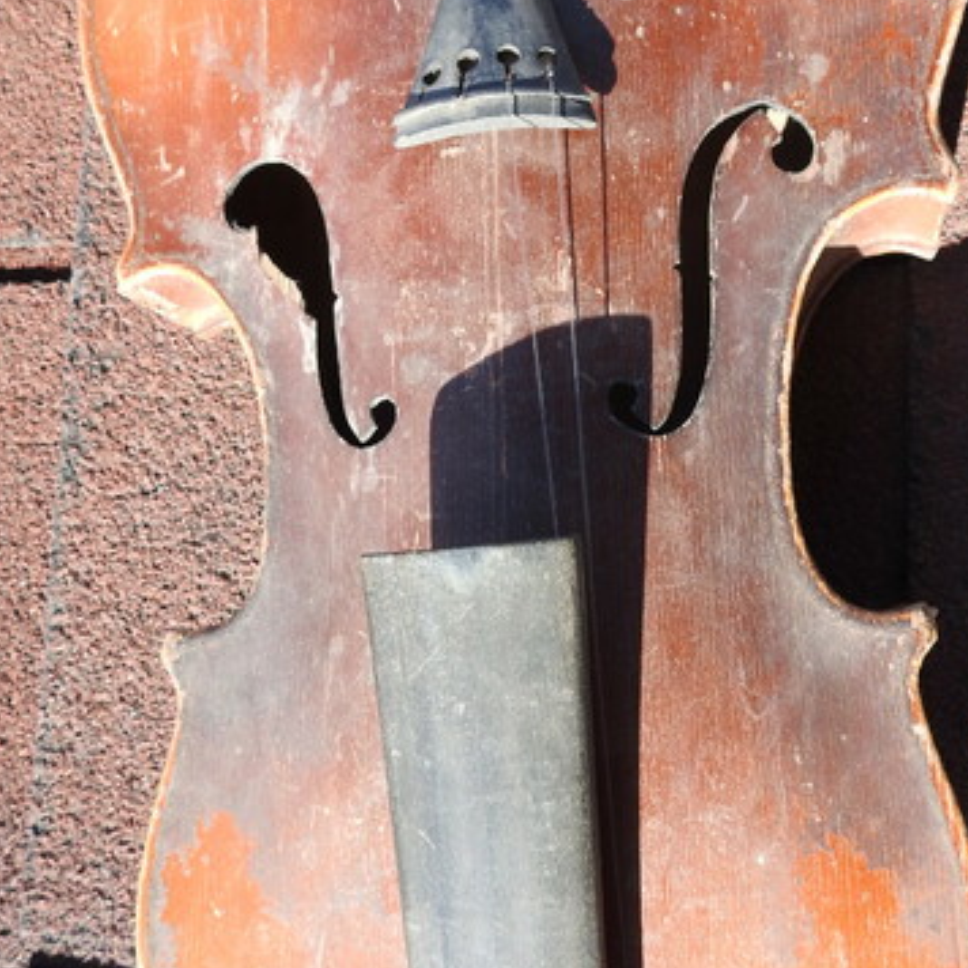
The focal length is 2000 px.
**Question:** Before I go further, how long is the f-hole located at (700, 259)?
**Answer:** In real life, the f-hole located at (700, 259) is about 7.7 cm long.

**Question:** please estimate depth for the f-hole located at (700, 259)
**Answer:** The camera is separated from the f-hole located at (700, 259) by 43.5 cm.

